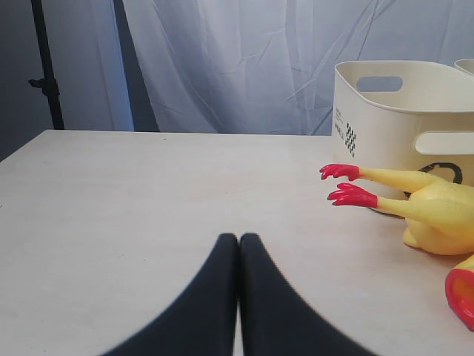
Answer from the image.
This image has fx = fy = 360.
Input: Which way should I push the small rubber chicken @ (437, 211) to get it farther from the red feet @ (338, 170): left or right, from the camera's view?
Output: Right.
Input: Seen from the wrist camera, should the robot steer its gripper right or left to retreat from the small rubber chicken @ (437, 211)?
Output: Left.
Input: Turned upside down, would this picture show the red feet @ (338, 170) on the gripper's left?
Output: Yes.
